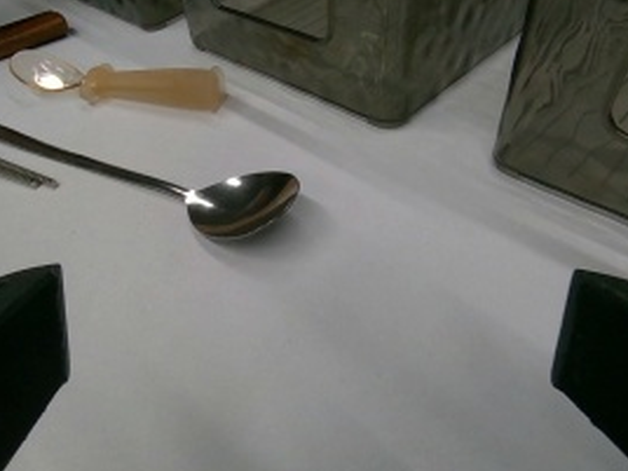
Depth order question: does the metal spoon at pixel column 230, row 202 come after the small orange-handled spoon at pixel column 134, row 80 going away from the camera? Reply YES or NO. NO
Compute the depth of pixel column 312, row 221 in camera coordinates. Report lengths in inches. 7.7 inches from the camera.
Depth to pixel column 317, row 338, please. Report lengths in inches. That's 6.3 inches.
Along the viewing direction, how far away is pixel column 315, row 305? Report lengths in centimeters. 16.8 centimeters.
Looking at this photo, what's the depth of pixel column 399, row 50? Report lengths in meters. 0.209 meters, roughly.
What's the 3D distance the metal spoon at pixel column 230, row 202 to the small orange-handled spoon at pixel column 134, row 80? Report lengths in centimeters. Somewhere around 11.4 centimeters.
